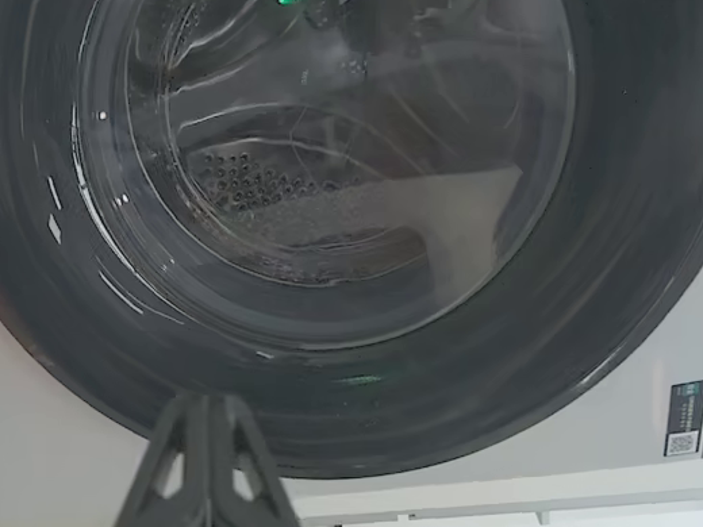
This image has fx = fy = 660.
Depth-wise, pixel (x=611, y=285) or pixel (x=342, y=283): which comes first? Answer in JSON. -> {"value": "pixel (x=611, y=285)"}
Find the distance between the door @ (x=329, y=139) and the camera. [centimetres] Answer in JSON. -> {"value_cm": 45.0}
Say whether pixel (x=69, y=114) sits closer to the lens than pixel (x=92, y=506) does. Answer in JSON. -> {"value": true}
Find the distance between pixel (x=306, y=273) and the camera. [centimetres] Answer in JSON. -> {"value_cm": 47.1}
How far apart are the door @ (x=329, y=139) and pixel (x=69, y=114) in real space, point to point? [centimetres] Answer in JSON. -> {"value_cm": 16.7}
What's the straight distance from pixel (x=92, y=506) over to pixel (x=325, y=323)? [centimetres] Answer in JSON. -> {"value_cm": 25.6}
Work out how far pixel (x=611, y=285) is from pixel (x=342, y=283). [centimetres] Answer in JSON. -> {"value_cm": 16.3}
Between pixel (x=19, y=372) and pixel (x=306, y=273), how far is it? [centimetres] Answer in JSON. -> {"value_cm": 22.3}
